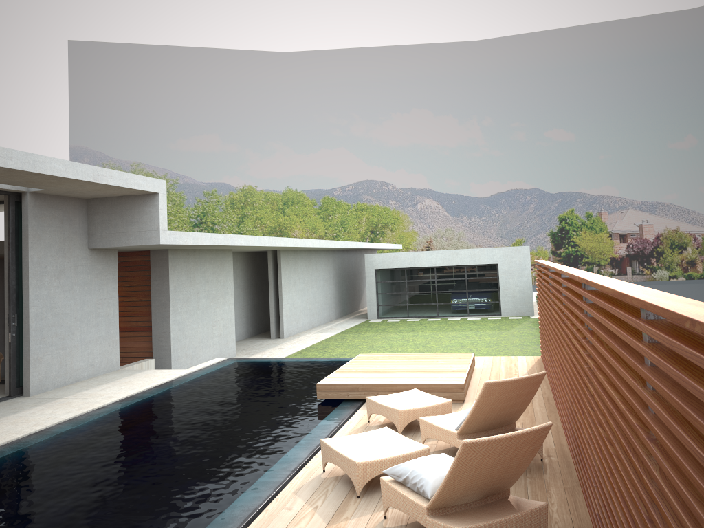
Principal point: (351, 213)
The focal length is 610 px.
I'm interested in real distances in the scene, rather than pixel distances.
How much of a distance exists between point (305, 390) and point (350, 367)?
2.68 feet

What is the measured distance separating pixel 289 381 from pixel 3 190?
214 inches

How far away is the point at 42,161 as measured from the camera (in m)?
8.19

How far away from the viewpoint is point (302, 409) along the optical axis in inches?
314

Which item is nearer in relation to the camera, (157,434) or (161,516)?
(161,516)

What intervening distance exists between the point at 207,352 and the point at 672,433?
1437 centimetres

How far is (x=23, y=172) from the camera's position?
798 cm

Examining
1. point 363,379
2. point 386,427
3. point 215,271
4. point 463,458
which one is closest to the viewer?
point 463,458

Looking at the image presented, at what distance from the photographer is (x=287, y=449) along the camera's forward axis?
6.28 metres

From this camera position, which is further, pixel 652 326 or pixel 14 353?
pixel 14 353

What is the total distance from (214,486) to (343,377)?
3.49 meters

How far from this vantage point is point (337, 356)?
16009 millimetres

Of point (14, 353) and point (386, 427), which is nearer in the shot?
point (386, 427)

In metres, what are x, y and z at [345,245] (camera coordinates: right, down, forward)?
(-0.25, 1.22, 23.09)

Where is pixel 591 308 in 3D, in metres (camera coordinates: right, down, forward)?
(1.42, 0.57, 3.60)

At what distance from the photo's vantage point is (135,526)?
459 centimetres

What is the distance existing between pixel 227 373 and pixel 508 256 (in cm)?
1616

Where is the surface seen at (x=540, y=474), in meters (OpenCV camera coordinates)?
(1.62, 2.25, 5.24)

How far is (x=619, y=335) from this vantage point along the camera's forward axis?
2.61 m

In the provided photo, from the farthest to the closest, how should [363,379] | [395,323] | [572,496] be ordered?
[395,323] > [363,379] > [572,496]

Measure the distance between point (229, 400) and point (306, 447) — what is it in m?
2.70

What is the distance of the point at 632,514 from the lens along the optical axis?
259cm

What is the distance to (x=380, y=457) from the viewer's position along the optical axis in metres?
5.03
